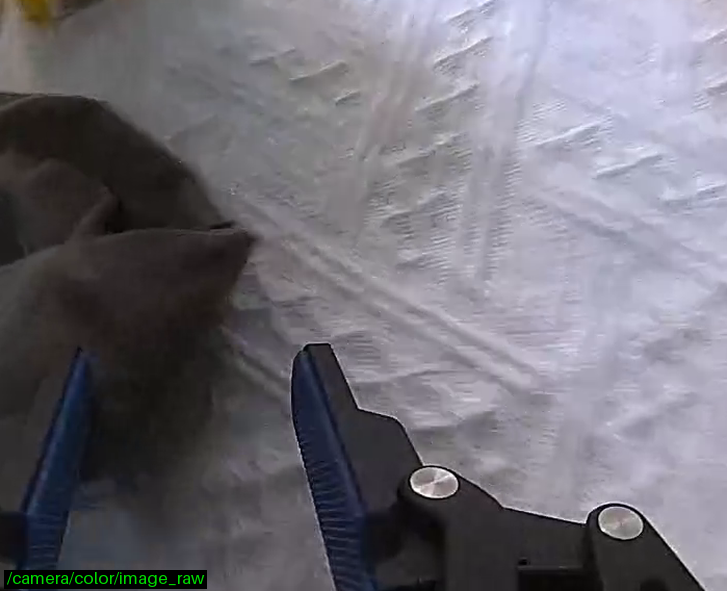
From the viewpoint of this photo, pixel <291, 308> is 154 millimeters away.
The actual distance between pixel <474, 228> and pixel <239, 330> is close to 61 millimeters.
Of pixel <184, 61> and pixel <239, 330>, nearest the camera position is pixel <239, 330>.
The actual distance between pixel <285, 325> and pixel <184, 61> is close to 104 millimeters.
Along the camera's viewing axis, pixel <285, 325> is 152 millimeters out.
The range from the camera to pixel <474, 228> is 149 millimeters.
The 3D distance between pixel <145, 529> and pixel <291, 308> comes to 63 millimeters.
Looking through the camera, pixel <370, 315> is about 148 millimeters away.
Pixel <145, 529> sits 138 millimeters from the camera.
